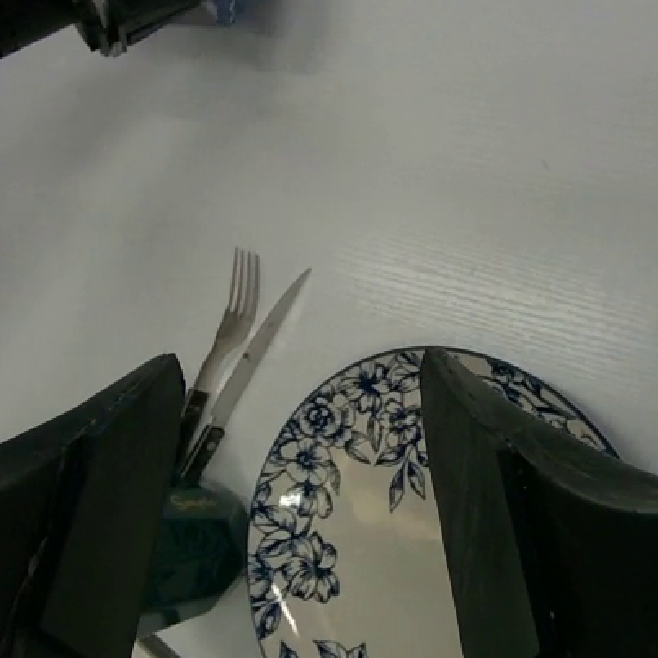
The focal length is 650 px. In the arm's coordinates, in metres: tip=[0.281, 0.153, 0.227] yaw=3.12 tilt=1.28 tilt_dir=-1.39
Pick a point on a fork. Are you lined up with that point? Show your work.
Fork: at (239, 319)
Going straight down, the gripper lands at: (552, 435)
Offset right in the image ≈ -0.192 m
Offset up in the image ≈ 0.088 m
Image right, in the arm's axes = (cos(yaw), sin(yaw)) = (cos(3.12), sin(3.12)) = (-1.000, 0.022)
Image up, in the arm's axes = (-sin(yaw), cos(yaw)) = (-0.022, -1.000)
Move = offset right · image right + offset up · image up = -0.192 · (-1.000, 0.022) + 0.088 · (-0.022, -1.000) = (0.190, -0.092) m
New position = tip + move = (0.281, 0.153) + (0.190, -0.092) = (0.471, 0.061) m
Distance to move = √(0.190² + (-0.092)²) = 0.211 m
Lined up (within 0.02 m)? 0.211 ≥ 0.02, so no
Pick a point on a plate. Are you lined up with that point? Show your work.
Plate: at (346, 567)
Going straight down, the gripper lands at: (552, 435)
Offset right in the image ≈ -0.117 m
Offset up in the image ≈ -0.062 m
Image right, in the arm's axes = (cos(yaw), sin(yaw)) = (cos(3.12), sin(3.12)) = (-1.000, 0.022)
Image up, in the arm's axes = (-sin(yaw), cos(yaw)) = (-0.022, -1.000)
Move = offset right · image right + offset up · image up = -0.117 · (-1.000, 0.022) + (-0.062) · (-0.022, -1.000) = (0.118, 0.059) m
New position = tip + move = (0.281, 0.153) + (0.118, 0.059) = (0.399, 0.212) m
Distance to move = √(0.118² + 0.059²) = 0.132 m
Lined up (within 0.02 m)? 0.132 ≥ 0.02, so no
